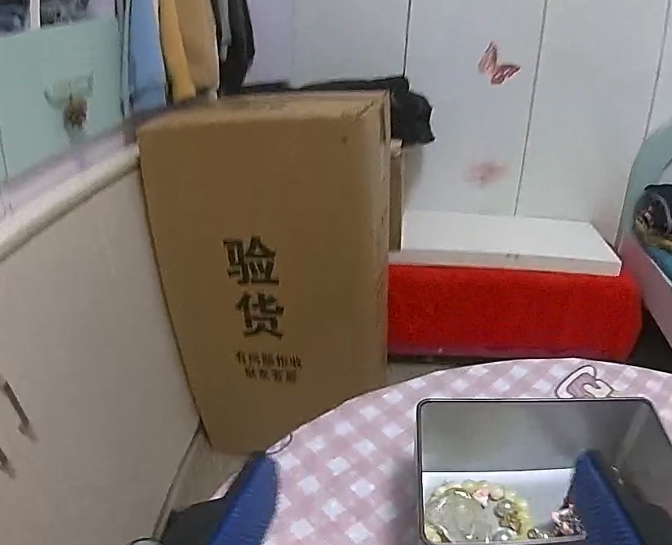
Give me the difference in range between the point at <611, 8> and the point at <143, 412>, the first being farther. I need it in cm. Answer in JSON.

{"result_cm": 21.0}

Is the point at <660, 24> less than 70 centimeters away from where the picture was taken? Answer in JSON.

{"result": false}

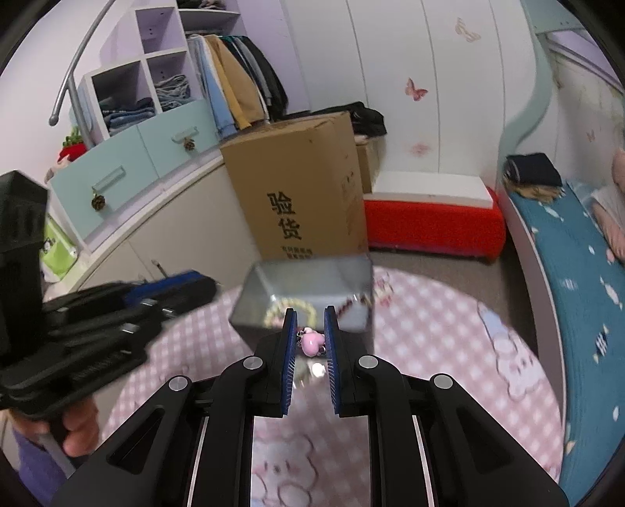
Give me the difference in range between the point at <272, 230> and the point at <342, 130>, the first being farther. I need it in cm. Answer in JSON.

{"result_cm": 24.1}

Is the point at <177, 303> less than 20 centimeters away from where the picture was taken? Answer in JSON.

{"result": true}

